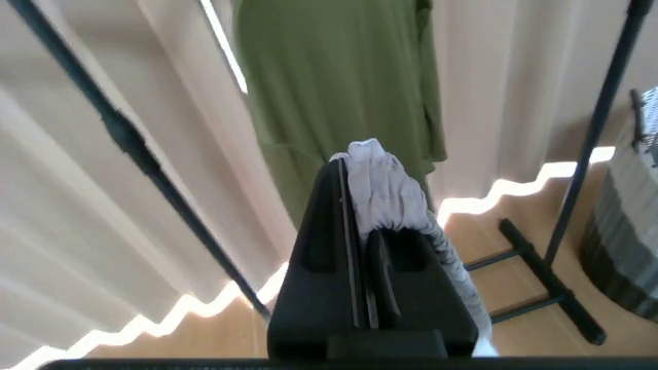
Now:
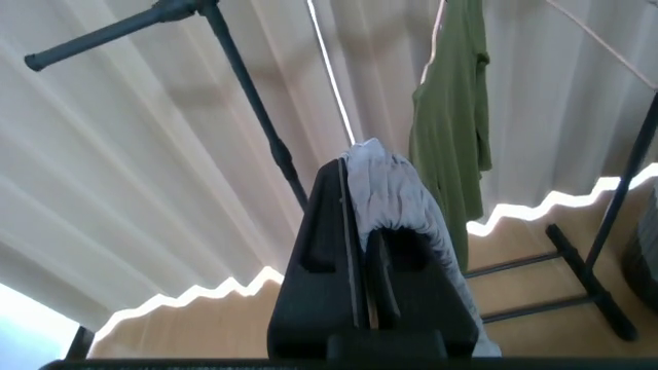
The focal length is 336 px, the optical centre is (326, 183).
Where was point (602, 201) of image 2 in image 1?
[549, 189]
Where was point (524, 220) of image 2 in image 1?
[474, 215]
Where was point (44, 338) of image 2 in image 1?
out of view
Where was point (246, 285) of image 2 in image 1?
[159, 322]
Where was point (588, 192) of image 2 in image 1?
[534, 179]
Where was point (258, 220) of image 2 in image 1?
[158, 239]
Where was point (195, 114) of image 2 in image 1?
[30, 94]
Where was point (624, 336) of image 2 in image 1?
[592, 338]
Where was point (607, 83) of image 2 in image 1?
[549, 52]
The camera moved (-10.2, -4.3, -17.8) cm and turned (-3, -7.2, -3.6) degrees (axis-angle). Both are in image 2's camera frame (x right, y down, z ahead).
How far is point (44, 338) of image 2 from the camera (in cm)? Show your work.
In image 1: out of view, so can't triangulate
Depth by eye ≈ 128.4 cm
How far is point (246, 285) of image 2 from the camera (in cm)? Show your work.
In image 1: (159, 322)
Lens distortion: small
With the camera's turn undone = (159, 322) rotated by (3, 7.2, 3.6) degrees = (204, 287)
Parallax in x = 204 − 246 = -42 px
Pixels from centre = 204 − 326 = -122 px
Depth = (focal length × move right − pixels from centre × move ahead) ÷ parallax = (336 × (-10.2) − (-122) × (-17.8)) ÷ (-42) = (-3427.2 − 2171.6) ÷ (-42) = -5598.8 ÷ (-42) = 133.3 cm
